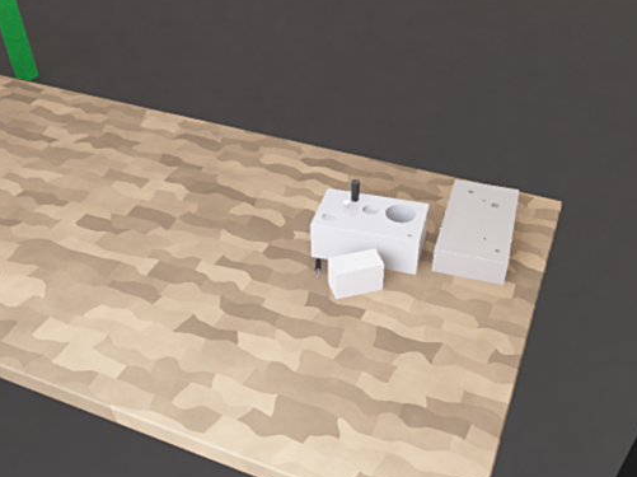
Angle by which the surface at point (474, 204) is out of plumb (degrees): 90
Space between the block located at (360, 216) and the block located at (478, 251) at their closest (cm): 2.1
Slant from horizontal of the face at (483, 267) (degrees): 90
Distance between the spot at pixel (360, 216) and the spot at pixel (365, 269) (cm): 9.6
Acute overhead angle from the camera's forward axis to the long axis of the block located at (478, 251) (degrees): 18
